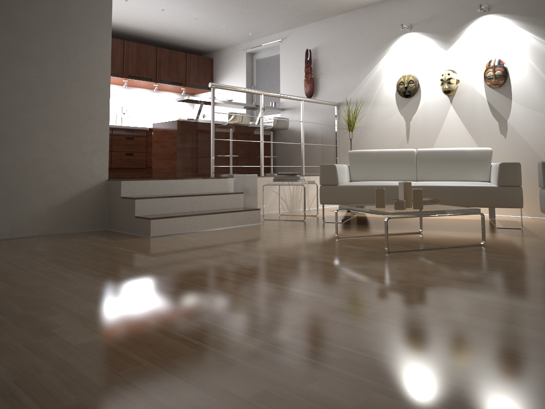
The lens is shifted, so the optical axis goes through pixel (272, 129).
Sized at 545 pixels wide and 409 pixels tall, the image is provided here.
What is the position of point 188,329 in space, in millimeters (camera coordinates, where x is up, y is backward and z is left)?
(-662, -1543, 278)

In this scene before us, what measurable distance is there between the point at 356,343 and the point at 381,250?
5.51 ft

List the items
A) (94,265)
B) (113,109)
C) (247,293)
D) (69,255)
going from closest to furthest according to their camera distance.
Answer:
(247,293)
(94,265)
(69,255)
(113,109)

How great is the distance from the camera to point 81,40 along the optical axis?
13.7 ft

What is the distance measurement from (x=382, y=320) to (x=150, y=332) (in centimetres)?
79

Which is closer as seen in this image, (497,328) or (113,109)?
(497,328)

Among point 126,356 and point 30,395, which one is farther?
point 126,356

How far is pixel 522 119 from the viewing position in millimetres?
5046

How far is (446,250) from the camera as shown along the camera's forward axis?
9.93 ft

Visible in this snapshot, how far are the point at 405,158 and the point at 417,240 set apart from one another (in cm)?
159

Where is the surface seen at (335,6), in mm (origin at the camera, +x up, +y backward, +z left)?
(1730, -6518, -882)

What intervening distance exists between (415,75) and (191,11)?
324 cm

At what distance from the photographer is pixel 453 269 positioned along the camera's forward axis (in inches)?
96.4

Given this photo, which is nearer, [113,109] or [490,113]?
[490,113]

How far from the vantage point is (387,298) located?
190 centimetres

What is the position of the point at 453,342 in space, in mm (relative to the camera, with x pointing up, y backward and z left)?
(-645, -1414, -550)

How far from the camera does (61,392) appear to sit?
1.11 meters

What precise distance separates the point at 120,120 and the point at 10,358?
6.96 metres

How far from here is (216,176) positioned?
5.97 metres

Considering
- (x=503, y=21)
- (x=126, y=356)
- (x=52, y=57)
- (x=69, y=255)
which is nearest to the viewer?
(x=126, y=356)

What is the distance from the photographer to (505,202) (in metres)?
3.98

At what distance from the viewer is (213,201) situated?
446 centimetres

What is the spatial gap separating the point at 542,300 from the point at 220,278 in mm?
1389
